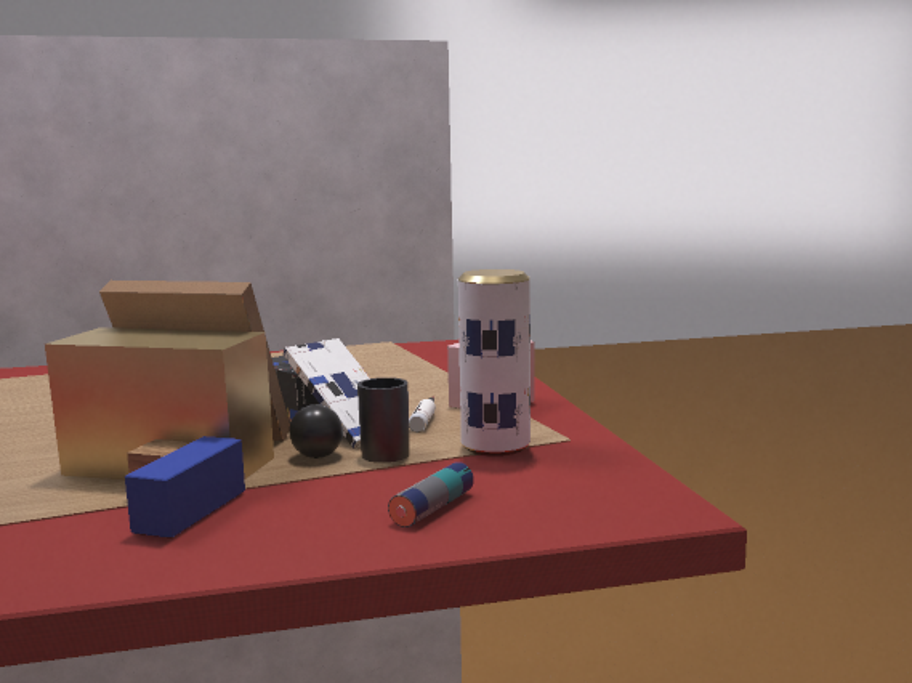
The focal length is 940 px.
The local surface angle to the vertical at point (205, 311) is 23 deg.
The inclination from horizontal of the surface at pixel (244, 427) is 90 deg.
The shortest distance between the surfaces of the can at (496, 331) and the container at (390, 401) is 4.0 cm.
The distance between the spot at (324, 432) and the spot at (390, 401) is 5.3 cm.
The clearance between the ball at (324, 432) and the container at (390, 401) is 1.3 cm.
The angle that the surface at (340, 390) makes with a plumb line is 57 deg.
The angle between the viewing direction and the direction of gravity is 79 deg.
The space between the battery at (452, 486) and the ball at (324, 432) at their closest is 10.3 cm.
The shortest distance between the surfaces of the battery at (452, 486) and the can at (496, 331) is 6.9 cm.
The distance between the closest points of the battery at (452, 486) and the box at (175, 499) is 11.5 cm.
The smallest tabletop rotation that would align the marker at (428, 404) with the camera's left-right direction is 82 deg.
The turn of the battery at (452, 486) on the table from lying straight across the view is 59 deg.
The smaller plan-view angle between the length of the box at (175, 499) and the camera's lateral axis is 72 deg.
